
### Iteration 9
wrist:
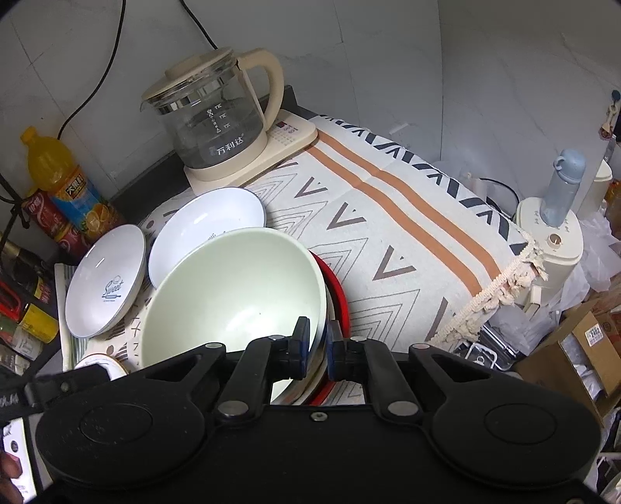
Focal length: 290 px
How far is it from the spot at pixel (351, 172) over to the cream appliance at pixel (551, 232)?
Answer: 20.2 inches
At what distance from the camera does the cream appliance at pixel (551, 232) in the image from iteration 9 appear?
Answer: 20.0 inches

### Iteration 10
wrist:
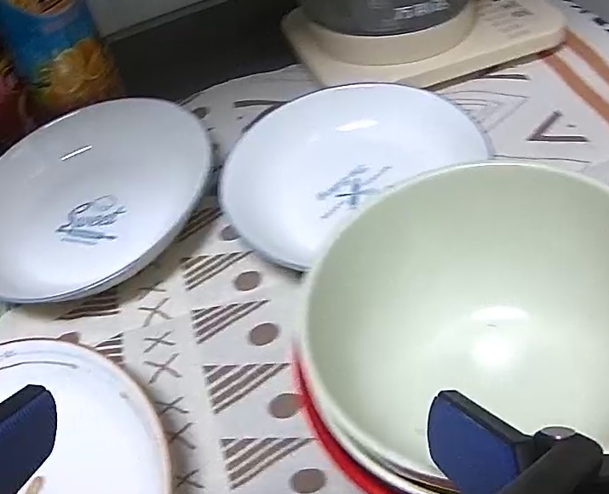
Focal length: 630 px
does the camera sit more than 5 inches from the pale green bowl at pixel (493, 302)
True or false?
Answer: True
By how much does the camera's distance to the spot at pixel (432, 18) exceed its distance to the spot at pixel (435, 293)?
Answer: 5.8 inches

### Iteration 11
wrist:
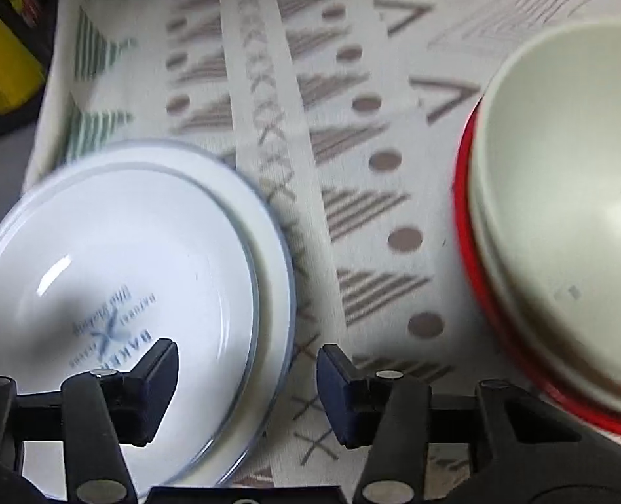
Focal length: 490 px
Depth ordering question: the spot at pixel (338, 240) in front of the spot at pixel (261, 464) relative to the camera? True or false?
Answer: False
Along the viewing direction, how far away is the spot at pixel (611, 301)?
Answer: 7.5 inches
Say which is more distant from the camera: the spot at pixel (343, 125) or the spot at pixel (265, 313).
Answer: The spot at pixel (343, 125)
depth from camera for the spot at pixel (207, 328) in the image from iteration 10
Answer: 14.2 inches
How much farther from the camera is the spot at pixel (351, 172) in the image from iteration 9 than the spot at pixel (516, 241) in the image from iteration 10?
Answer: 4.1 inches

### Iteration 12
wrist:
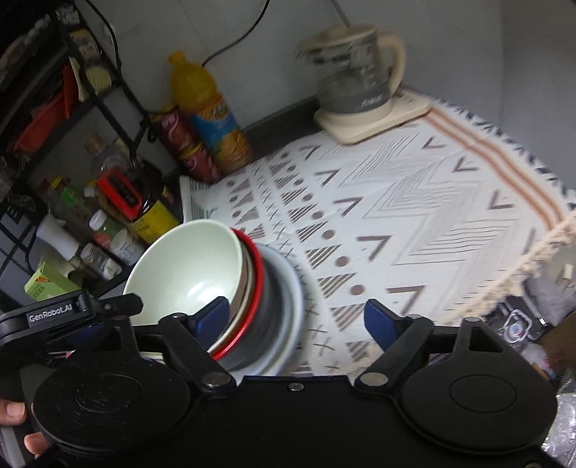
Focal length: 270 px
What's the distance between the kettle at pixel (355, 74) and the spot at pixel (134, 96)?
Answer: 16.7 inches
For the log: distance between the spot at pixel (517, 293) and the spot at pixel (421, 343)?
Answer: 11.5 inches
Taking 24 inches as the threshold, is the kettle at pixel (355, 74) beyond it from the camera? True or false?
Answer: False
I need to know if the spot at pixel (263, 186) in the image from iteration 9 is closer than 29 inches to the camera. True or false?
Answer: True
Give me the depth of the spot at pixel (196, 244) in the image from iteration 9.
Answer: 14.3 inches
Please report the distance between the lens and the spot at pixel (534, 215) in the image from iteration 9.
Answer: 21.5 inches
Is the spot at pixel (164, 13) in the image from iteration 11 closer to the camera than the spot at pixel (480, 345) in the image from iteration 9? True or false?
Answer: True
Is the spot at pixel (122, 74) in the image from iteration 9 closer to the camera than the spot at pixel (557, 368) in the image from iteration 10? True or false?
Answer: False
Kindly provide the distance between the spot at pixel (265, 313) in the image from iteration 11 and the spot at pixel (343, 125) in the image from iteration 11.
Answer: 5.1 inches
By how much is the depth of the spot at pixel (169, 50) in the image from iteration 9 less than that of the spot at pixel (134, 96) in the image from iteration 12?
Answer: 2.4 inches
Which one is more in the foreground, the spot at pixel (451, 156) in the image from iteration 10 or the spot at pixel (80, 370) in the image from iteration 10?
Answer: The spot at pixel (80, 370) in the image from iteration 10
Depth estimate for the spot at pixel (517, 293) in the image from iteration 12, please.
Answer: 9.5 inches
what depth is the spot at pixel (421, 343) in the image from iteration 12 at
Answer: 2.8 inches
